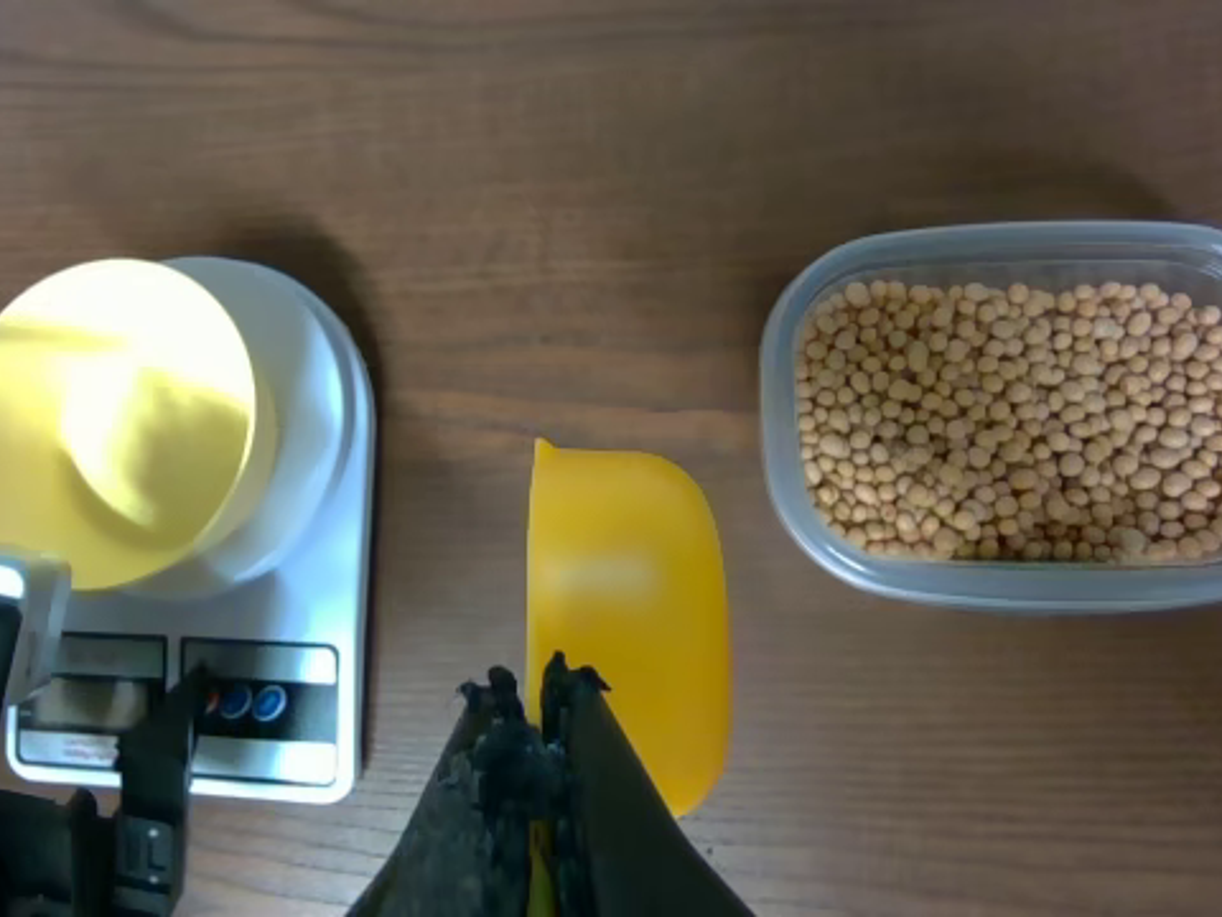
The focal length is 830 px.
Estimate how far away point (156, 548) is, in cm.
31.5
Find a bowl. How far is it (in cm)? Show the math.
Pixel: (1200, 263)
Edge pixels: (1047, 222), (1047, 610)
Apparent size = 610 - 222 = 388 px
Physical size ≈ 12.1 cm
Distance = focal length · physical size / apparent size = 830 · 12.1 / 388 = 25.9 cm
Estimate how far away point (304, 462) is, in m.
0.322
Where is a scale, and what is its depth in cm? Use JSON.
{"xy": [255, 610], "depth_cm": 33.0}
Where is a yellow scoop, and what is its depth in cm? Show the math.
Pixel: (625, 582)
Edge pixels: (528, 627), (726, 627)
Apparent size = 726 - 528 = 198 px
Physical size ≈ 2.8 cm
Distance = focal length · physical size / apparent size = 830 · 2.8 / 198 = 11.7 cm
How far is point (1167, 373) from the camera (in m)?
0.266
